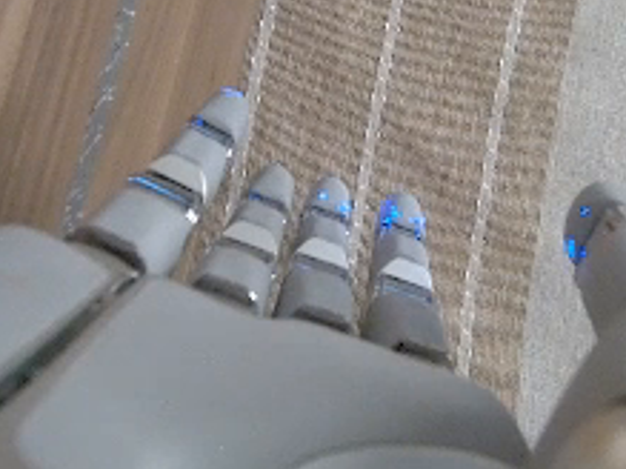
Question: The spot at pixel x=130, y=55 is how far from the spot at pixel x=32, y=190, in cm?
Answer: around 8 centimeters

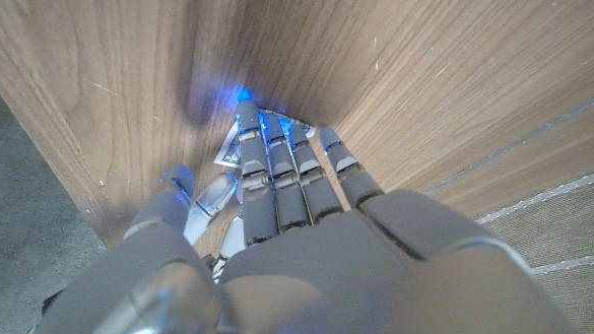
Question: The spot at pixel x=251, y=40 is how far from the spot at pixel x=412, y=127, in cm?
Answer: around 20 centimeters

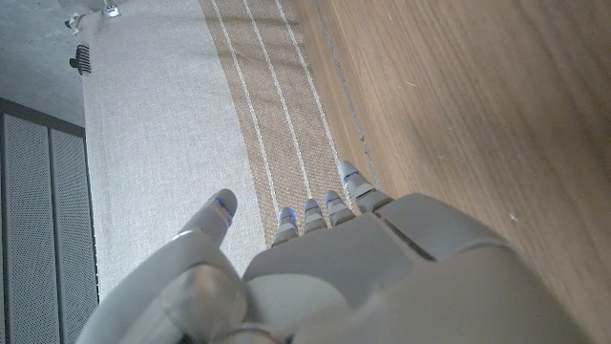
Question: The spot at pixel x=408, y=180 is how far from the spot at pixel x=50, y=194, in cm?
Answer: around 173 centimeters

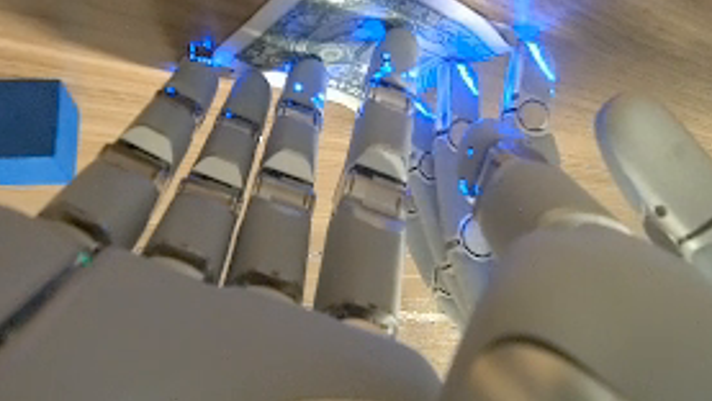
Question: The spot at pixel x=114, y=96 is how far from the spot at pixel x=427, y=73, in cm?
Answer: around 10 centimeters

